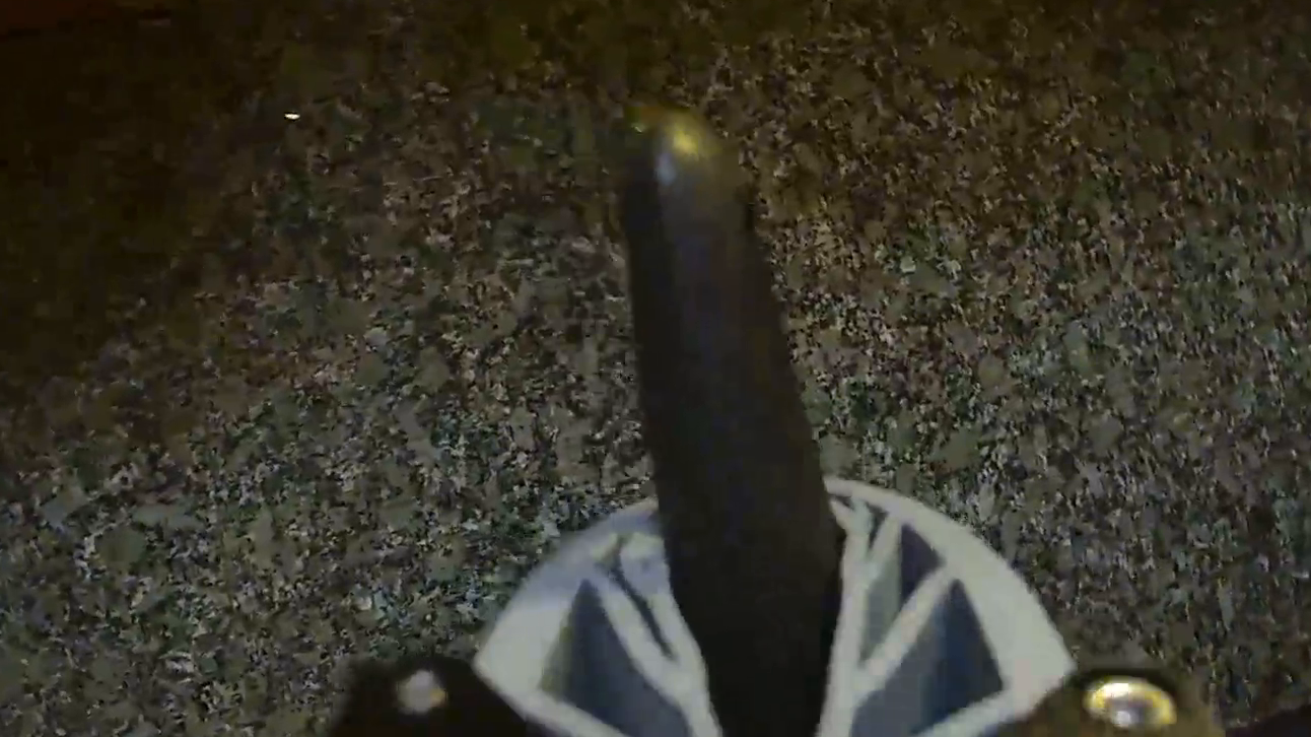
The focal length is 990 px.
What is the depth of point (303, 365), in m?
0.46
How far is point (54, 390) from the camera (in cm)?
43.7
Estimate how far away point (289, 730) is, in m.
0.45
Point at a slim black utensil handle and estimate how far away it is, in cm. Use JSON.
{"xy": [711, 355], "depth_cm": 10.6}
